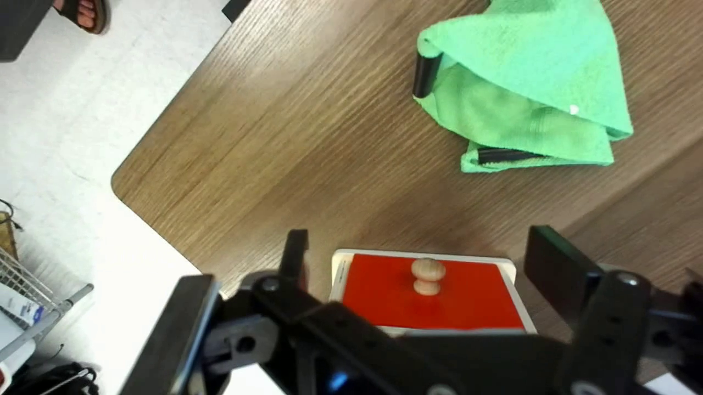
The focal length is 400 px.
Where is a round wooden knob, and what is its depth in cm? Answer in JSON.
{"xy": [428, 269], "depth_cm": 28.1}
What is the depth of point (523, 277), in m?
0.338
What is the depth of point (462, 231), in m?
0.333
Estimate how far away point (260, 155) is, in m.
0.338
